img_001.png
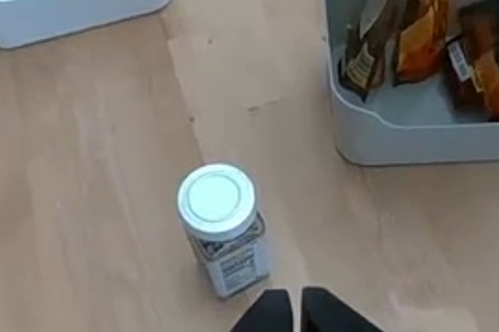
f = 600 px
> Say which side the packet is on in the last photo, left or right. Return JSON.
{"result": "right"}
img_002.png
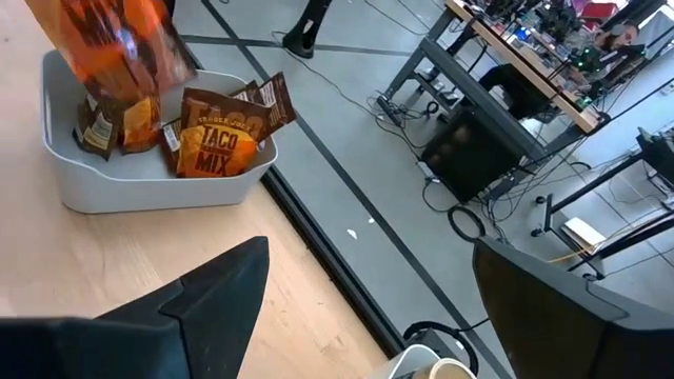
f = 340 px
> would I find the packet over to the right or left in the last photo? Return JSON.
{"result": "left"}
